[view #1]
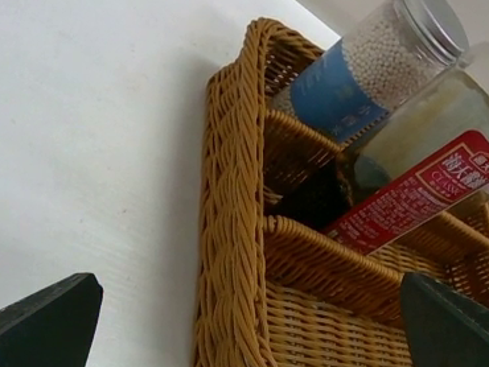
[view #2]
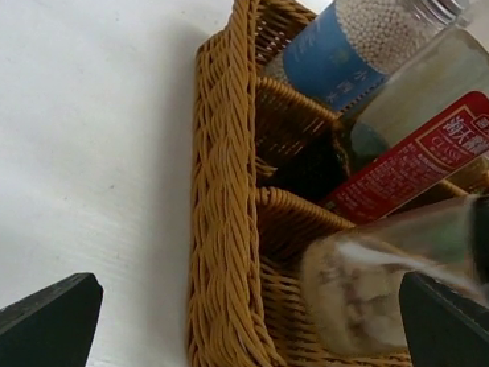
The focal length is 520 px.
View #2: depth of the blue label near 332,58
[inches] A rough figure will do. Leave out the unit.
13

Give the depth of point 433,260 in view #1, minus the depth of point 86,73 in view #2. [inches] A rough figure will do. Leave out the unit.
5

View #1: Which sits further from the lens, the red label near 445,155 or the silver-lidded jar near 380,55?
silver-lidded jar

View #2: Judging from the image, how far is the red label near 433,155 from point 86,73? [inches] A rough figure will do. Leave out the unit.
8

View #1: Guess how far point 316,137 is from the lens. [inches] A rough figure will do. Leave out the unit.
14

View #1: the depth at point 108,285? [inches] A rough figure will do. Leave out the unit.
10

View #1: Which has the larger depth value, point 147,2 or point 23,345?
point 147,2

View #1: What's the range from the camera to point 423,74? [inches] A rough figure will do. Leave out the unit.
13

